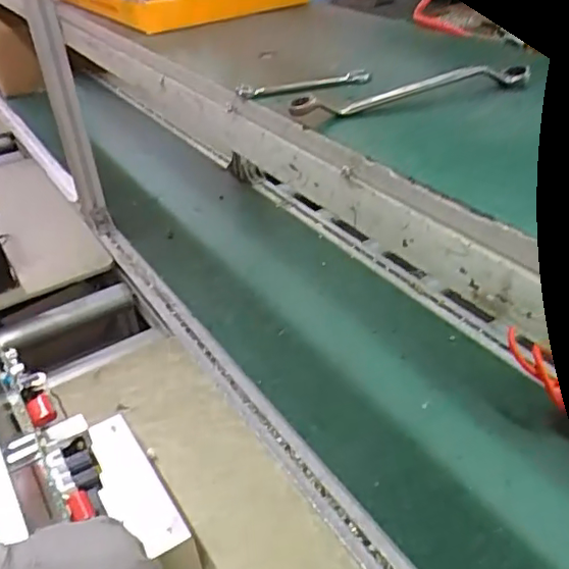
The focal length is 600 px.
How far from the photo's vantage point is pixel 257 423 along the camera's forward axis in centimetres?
76.8

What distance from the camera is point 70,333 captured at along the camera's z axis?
123.5 centimetres

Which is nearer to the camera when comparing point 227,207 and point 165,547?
point 165,547

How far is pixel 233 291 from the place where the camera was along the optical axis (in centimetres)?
98.9

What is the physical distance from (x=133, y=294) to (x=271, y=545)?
560 millimetres

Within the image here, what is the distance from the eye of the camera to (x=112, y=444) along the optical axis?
2.139 feet

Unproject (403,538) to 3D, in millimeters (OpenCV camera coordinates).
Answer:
(123, 264, 626)

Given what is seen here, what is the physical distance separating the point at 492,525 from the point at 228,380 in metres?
0.377

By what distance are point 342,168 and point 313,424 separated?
15.71 inches

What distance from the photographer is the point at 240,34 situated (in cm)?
95.7

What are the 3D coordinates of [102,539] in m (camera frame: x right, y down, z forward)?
(-0.088, 0.124, 0.292)

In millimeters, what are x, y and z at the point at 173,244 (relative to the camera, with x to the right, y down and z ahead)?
(-206, -75, 1120)

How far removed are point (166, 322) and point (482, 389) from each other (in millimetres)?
488

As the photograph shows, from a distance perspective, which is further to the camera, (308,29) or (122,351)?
(308,29)

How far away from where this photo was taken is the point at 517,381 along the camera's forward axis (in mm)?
784

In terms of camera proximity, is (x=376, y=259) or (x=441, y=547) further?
(x=376, y=259)

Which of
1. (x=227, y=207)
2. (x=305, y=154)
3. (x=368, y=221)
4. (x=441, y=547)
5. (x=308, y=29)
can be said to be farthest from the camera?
(x=227, y=207)

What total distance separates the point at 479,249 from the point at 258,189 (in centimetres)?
105.4

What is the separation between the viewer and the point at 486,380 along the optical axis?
798 mm

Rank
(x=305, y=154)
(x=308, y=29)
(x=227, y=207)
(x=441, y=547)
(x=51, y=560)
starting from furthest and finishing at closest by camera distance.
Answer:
(x=227, y=207) > (x=308, y=29) > (x=441, y=547) > (x=305, y=154) > (x=51, y=560)

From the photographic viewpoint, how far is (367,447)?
28.24 inches

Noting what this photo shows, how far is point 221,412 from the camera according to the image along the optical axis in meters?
0.780

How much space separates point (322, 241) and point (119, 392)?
50.3cm
